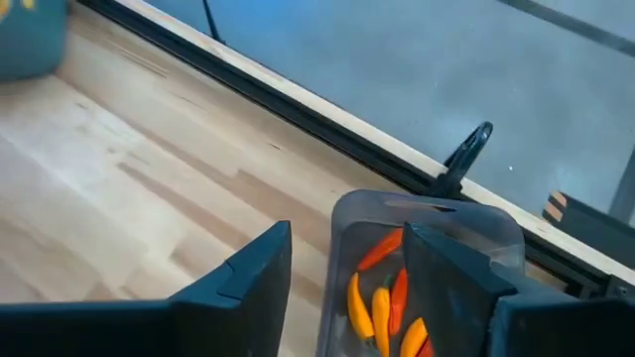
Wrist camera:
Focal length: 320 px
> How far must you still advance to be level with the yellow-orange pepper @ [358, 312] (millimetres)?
124 millimetres.
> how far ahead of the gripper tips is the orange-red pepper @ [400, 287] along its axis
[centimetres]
13.9 centimetres.
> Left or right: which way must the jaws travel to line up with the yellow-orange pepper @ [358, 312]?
Right.
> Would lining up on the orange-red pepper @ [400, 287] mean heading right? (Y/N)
Y.
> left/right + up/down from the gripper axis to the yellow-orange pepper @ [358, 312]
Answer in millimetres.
19 millimetres to the right, 152 millimetres down.
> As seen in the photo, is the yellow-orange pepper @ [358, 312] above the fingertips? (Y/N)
N.
